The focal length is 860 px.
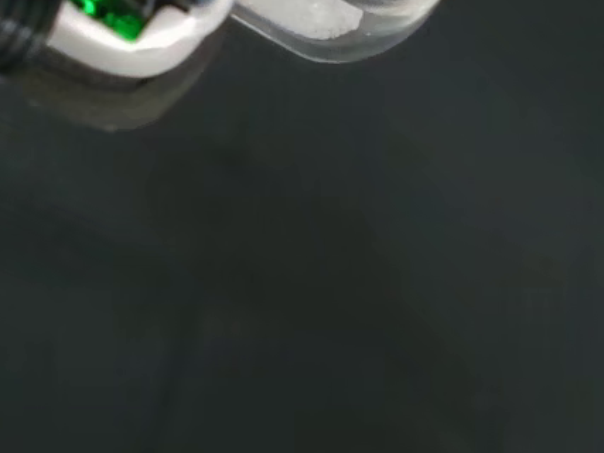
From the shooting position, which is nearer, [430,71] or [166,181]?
[166,181]

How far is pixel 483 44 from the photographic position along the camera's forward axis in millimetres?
601

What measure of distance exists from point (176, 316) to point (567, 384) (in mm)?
308

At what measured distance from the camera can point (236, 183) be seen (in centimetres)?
41.5

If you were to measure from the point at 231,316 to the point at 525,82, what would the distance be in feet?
1.102

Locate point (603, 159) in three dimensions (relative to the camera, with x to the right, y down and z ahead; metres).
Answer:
(0.233, -0.052, 0.678)

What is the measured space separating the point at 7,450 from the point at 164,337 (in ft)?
0.266

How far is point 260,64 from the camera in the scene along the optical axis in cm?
44.7

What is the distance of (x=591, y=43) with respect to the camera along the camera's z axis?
2.343 feet

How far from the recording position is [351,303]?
448 millimetres

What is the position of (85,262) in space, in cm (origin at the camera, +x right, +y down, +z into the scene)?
(-8.7, 1.5, 34.9)

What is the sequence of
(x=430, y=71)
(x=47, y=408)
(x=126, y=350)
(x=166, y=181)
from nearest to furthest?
(x=47, y=408) < (x=126, y=350) < (x=166, y=181) < (x=430, y=71)

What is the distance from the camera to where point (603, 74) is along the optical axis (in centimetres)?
71.5

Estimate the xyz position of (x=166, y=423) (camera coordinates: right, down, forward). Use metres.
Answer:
(-0.056, 0.082, 0.354)

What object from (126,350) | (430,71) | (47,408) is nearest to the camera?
(47,408)

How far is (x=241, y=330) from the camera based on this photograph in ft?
1.292

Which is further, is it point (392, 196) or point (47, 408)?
point (392, 196)

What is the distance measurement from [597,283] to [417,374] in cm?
22.0

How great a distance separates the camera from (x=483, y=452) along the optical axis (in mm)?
490

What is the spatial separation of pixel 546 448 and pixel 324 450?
0.622 ft

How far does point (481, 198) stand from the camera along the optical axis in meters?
0.553

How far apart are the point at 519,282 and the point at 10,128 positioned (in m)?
0.343

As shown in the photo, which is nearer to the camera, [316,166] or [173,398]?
[173,398]
